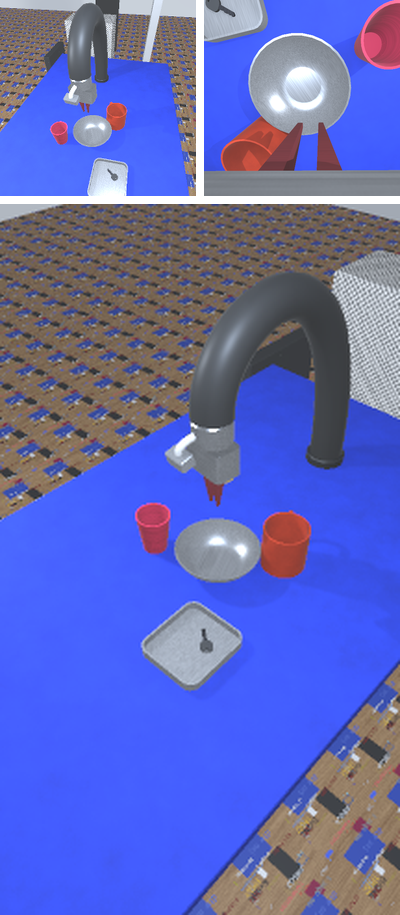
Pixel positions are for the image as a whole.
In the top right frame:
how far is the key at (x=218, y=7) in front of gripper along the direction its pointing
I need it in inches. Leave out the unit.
5.2

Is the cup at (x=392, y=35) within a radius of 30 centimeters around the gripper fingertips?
yes

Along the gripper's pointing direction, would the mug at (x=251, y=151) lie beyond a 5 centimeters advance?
yes

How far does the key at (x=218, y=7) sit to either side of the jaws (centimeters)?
left 16.4

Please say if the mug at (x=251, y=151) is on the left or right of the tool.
left

